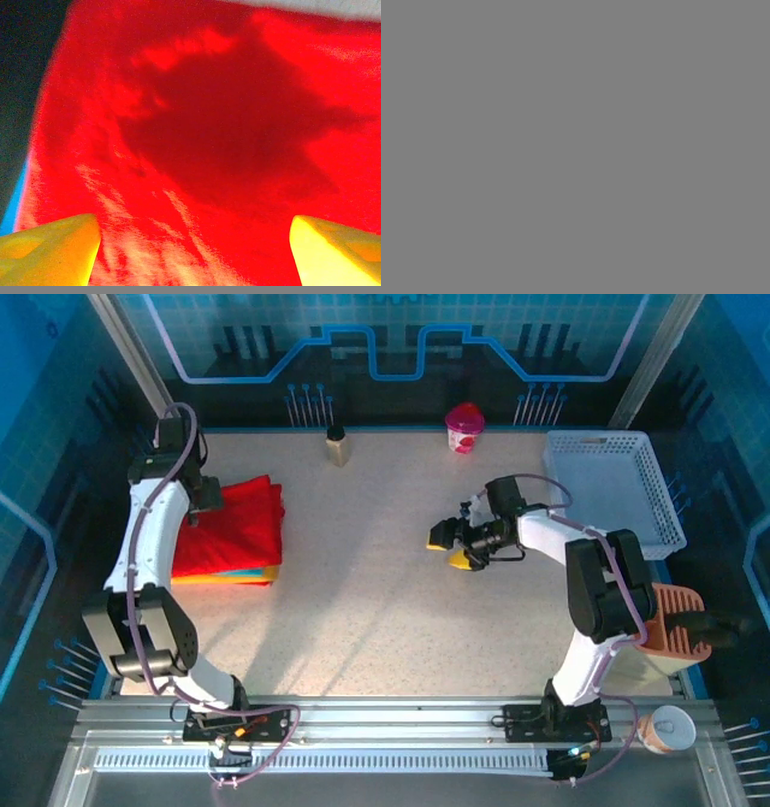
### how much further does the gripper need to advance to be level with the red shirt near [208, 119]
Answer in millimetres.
74 mm

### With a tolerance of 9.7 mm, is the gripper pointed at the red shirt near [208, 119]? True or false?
false

